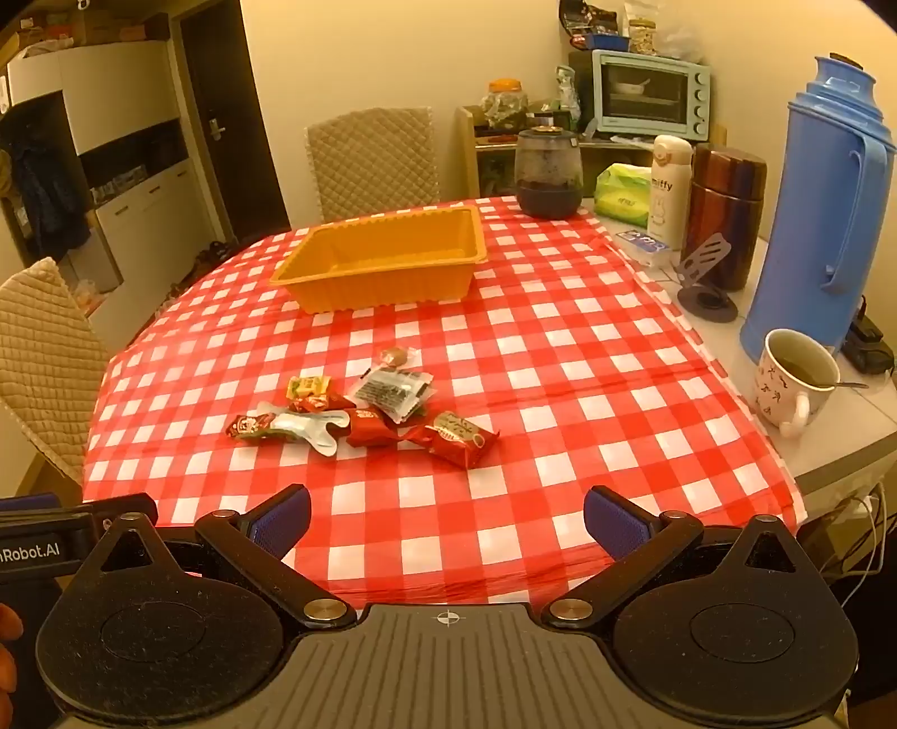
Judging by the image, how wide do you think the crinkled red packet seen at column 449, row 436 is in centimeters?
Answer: The crinkled red packet seen at column 449, row 436: about 3.5 centimeters.
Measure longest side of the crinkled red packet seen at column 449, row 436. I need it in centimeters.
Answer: It's about 5.3 centimeters long.
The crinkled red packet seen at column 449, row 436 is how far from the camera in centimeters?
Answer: 32.1 centimeters, roughly.
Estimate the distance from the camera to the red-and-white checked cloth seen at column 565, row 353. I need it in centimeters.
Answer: The camera is 42.2 centimeters from the red-and-white checked cloth seen at column 565, row 353.
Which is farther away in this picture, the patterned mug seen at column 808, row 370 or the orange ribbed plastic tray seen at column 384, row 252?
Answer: the orange ribbed plastic tray
